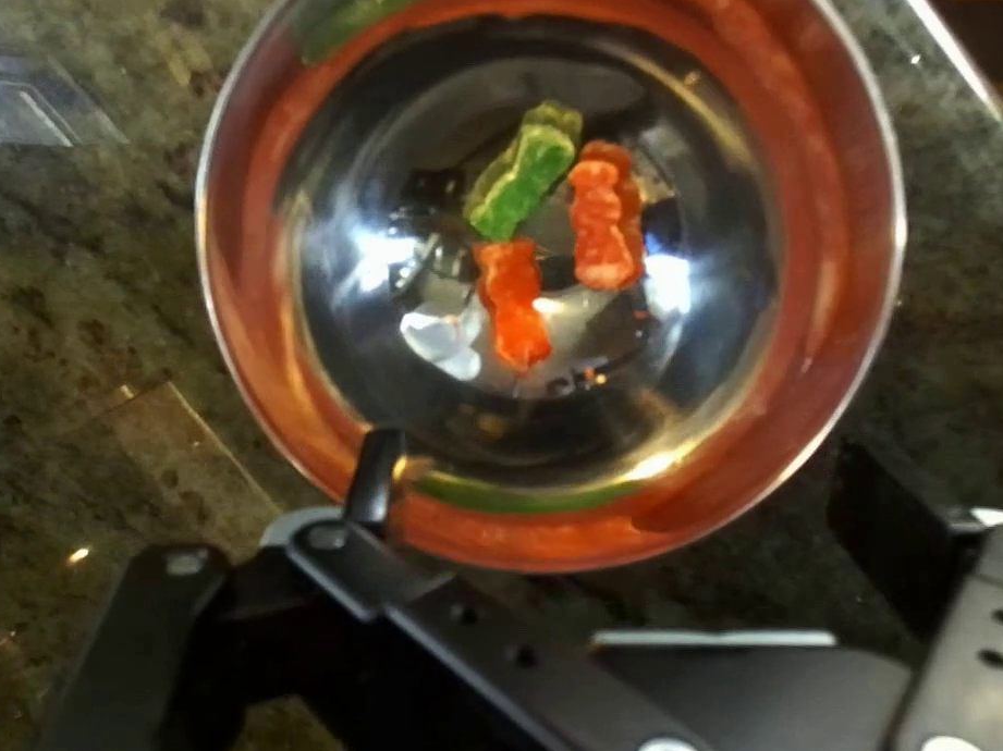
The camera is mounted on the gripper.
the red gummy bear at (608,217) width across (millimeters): 16
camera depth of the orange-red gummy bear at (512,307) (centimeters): 19
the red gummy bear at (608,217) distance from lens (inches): 7
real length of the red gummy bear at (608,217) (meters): 0.03
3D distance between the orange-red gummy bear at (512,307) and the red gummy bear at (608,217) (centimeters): 3
